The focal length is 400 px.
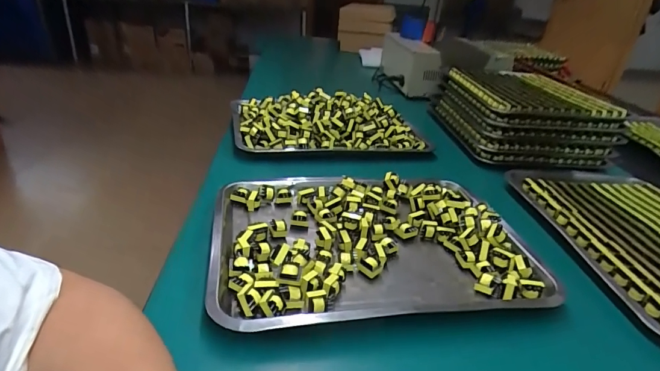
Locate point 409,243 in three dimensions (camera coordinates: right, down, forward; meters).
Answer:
(0.105, 0.077, 0.527)

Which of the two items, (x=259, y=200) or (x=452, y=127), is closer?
(x=259, y=200)

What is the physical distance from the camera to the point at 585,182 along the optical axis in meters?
0.70

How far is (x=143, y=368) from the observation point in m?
0.26

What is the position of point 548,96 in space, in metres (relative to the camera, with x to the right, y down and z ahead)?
(0.462, -0.189, 0.842)

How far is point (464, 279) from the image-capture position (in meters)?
0.48

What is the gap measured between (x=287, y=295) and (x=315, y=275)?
39 millimetres

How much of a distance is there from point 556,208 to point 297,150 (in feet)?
1.39

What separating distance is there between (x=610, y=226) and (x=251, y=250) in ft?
1.66

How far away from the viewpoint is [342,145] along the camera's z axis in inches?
30.02

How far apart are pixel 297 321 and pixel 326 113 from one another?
50.4 cm

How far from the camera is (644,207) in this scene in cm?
62.4

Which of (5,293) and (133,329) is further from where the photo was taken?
(133,329)

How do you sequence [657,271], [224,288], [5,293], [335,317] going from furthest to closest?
[657,271] → [224,288] → [335,317] → [5,293]

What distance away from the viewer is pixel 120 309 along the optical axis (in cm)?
30.1

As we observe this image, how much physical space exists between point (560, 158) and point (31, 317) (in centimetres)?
84.7

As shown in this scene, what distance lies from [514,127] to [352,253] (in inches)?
18.21

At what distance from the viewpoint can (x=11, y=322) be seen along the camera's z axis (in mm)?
252

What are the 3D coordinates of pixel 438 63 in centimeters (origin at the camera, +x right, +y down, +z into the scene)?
(30.9, -34.6, 113.3)

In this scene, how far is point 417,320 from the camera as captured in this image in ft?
1.25

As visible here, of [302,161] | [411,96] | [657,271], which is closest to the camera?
[657,271]

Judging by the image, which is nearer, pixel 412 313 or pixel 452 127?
pixel 412 313

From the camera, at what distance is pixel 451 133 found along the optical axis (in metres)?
0.97
